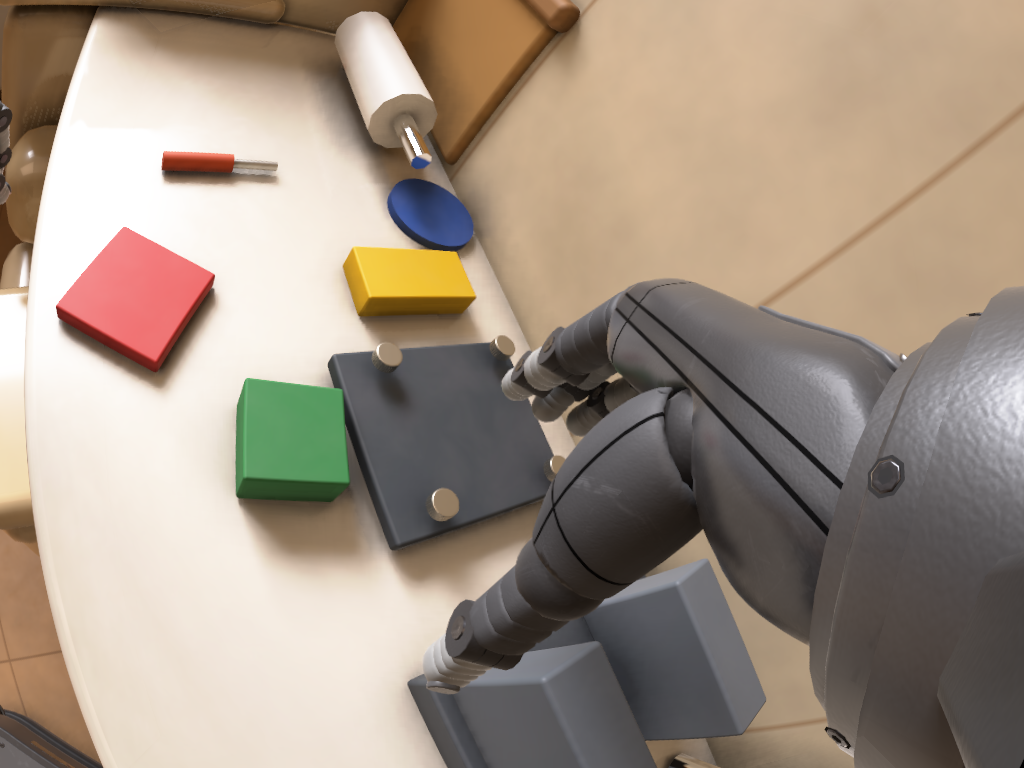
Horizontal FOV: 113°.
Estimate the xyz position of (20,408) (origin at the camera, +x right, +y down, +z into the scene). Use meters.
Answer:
(-0.522, 0.026, 0.378)

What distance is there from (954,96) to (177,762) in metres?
0.550

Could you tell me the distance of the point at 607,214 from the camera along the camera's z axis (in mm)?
392

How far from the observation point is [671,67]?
32.9 centimetres

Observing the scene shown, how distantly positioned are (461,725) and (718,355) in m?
0.257

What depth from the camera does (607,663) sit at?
0.212 metres

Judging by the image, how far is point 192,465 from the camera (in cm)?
25.2

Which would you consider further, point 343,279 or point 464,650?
point 343,279

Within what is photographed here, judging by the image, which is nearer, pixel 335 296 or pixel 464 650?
pixel 464 650

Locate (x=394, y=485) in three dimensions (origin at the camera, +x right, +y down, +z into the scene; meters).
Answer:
(-0.070, 0.060, 0.301)

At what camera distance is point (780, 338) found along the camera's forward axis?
0.219ft

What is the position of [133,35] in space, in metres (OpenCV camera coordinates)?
(-0.398, -0.367, 0.356)

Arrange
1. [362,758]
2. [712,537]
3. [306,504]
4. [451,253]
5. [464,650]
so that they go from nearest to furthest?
1. [712,537]
2. [464,650]
3. [362,758]
4. [306,504]
5. [451,253]

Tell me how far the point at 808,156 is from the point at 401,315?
316 millimetres

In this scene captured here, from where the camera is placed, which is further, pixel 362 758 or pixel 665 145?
pixel 665 145

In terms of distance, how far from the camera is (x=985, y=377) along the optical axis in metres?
0.030

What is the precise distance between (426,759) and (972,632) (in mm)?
308

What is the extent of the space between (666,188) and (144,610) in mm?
422

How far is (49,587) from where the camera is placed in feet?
0.567

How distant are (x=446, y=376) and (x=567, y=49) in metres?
0.309

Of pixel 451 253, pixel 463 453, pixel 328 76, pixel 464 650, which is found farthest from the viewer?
pixel 328 76

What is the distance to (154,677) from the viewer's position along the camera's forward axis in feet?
0.608

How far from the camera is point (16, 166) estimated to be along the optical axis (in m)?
0.369
